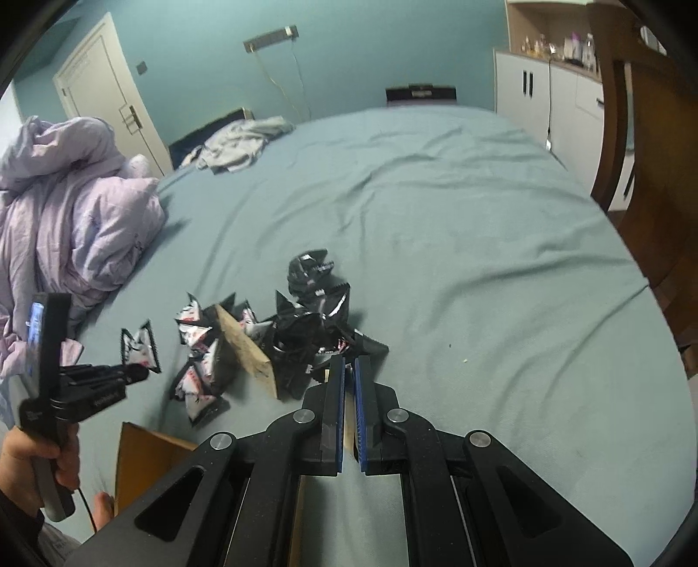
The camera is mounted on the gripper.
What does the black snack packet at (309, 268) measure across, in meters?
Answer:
0.051 meters
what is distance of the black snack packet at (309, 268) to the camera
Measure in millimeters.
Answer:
316 millimeters
